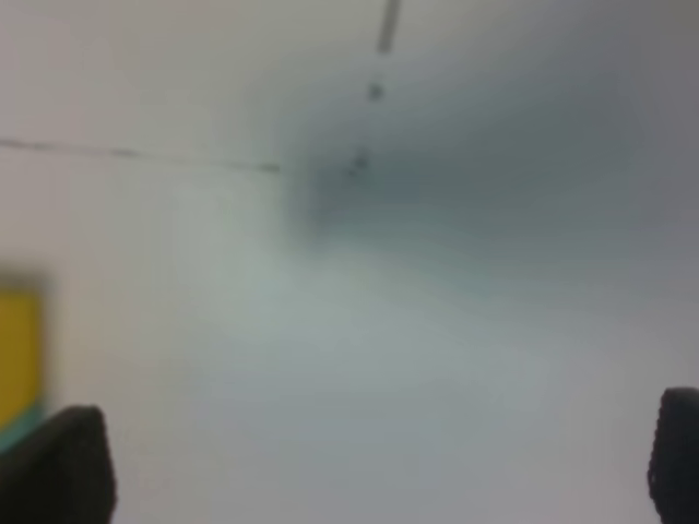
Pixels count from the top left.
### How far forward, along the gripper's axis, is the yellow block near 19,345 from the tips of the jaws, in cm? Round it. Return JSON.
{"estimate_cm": 10}

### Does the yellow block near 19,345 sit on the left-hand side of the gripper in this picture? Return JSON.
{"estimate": true}

